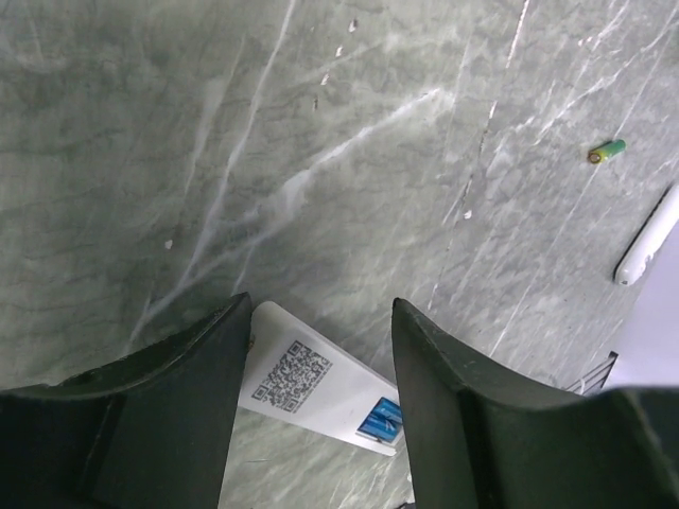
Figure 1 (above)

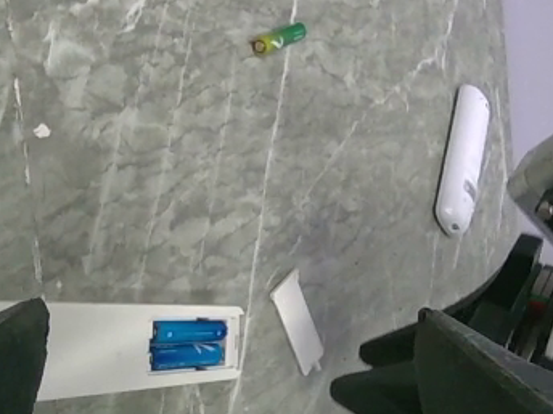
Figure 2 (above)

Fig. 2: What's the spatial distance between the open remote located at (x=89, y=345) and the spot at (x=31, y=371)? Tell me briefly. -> I'd say 10 cm.
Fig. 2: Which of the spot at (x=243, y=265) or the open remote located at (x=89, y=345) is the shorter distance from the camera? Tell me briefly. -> Looks like the open remote located at (x=89, y=345).
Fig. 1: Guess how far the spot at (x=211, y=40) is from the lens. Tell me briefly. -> Roughly 11 cm.
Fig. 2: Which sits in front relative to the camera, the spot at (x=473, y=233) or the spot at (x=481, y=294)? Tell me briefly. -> The spot at (x=481, y=294), by the look of it.
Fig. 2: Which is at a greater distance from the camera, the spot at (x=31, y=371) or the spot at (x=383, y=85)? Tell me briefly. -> The spot at (x=383, y=85), it's more distant.
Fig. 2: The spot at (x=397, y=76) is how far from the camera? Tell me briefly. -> Estimated at 50 cm.
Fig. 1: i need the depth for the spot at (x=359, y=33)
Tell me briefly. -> 14 cm or so.
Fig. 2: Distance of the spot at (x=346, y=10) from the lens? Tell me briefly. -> It's 44 cm away.
